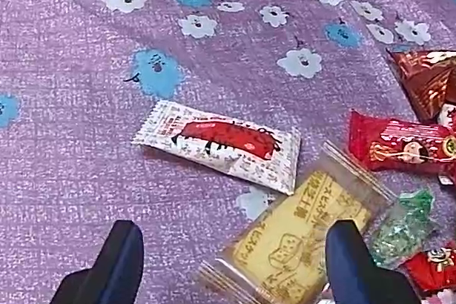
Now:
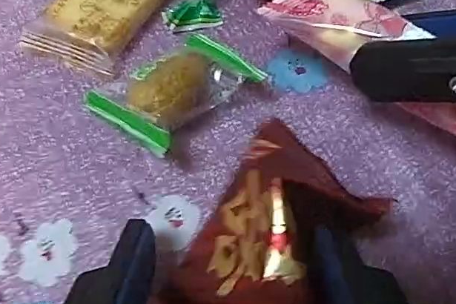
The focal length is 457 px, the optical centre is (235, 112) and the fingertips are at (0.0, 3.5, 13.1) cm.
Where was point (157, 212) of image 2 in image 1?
out of view
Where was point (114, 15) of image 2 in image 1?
[301, 281]
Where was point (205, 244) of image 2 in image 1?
out of view
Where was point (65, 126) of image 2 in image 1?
out of view
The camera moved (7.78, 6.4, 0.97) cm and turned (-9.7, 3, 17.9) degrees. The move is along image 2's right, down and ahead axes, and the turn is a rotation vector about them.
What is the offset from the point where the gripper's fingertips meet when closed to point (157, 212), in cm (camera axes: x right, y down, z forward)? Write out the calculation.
In image 1: out of view, so can't triangulate
Depth ≈ 13.8 cm
Right of the camera = (x − centre x) × depth ÷ focal length = (157 − 235) × 13.8 ÷ 457 = -2.4 cm
Down from the camera = (y − centre y) × depth ÷ focal length = (212 − 112) × 13.8 ÷ 457 = 3.0 cm
Offset = (right, down, depth) − fingertips = (-2.4, 3.0, 13.8) − (0.0, 3.5, 13.1) = (-2.4, -0.5, 0.7) cm
Would the fingertips close on that exact spot? maybe
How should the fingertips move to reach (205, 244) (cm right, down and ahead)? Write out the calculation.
In image 1: out of view, so can't triangulate
Depth ≈ 12.0 cm
Right of the camera = (x − centre x) × depth ÷ focal length = (205 − 235) × 12.0 ÷ 457 = -0.8 cm
Down from the camera = (y − centre y) × depth ÷ focal length = (244 − 112) × 12.0 ÷ 457 = 3.5 cm
Offset = (right, down, depth) − fingertips = (-0.8, 3.5, 12.0) − (0.0, 3.5, 13.1) = (-0.8, 0.0, -1.1) cm
Would the fingertips close on that exact spot? yes
